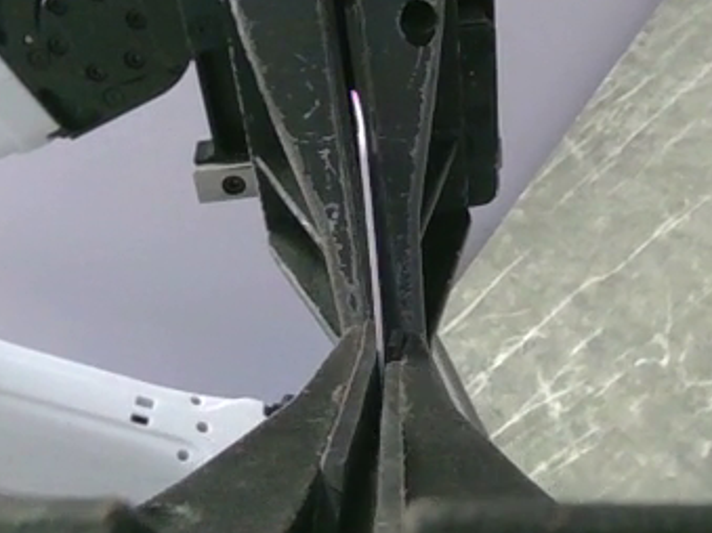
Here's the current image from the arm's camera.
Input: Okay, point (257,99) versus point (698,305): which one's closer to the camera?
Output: point (257,99)
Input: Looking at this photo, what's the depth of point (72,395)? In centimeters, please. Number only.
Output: 42.8
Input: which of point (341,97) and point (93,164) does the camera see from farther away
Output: point (93,164)
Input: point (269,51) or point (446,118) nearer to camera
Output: point (269,51)
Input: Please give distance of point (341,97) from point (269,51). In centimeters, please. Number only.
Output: 1.7
